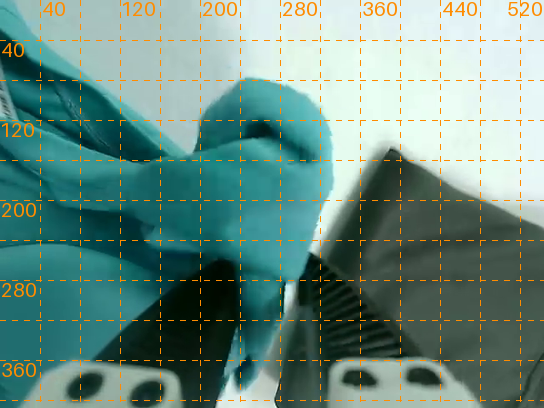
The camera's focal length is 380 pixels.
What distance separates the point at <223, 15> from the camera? 0.205 m.
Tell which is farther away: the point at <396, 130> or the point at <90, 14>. The point at <396, 130>.
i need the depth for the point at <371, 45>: 0.218 m.
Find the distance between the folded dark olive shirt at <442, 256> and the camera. 0.222 m.
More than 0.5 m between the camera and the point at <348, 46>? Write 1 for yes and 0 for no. 0
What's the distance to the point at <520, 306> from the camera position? 0.236 m.
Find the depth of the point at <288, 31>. 0.211 m.
